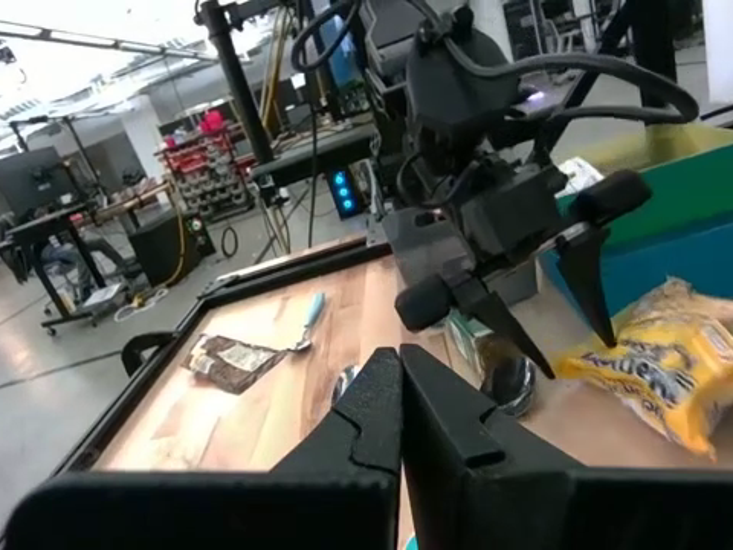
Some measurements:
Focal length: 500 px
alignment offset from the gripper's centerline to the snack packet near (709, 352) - 7.4 inches right, 2.9 inches down.
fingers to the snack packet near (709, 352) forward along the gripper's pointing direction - 5.7 inches.
